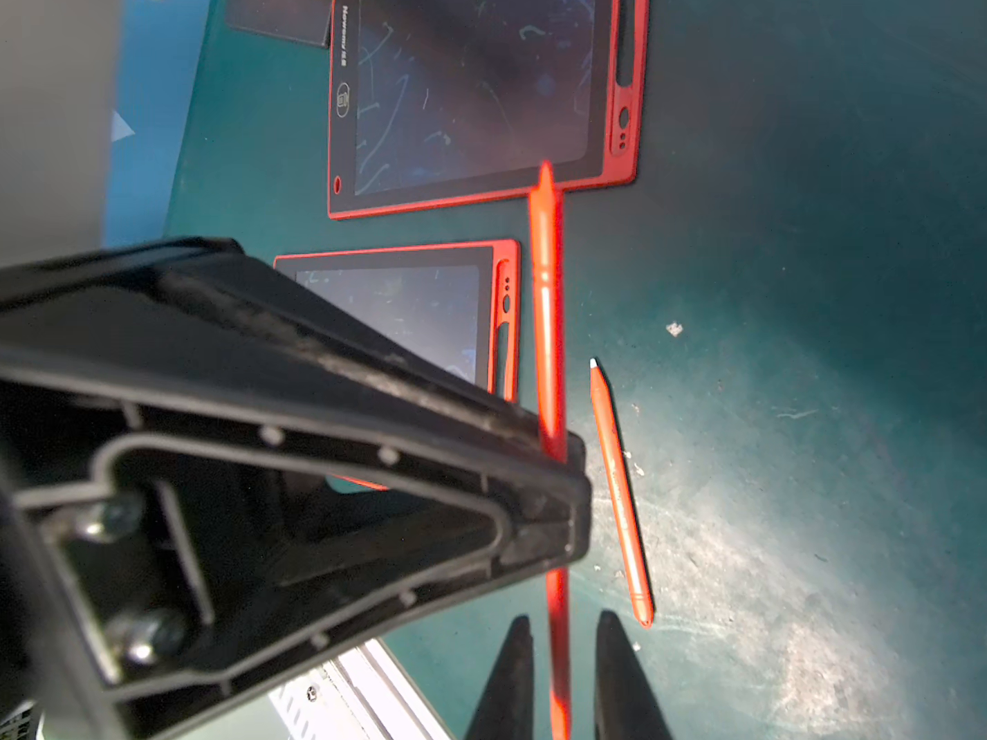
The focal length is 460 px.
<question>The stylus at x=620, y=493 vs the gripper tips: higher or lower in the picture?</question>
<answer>Higher</answer>
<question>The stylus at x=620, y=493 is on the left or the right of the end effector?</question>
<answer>Right</answer>
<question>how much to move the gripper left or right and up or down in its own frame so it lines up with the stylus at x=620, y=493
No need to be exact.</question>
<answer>Right: 3 centimetres, then down: 5 centimetres</answer>
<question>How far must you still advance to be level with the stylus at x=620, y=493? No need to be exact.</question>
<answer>Approximately 11 centimetres</answer>
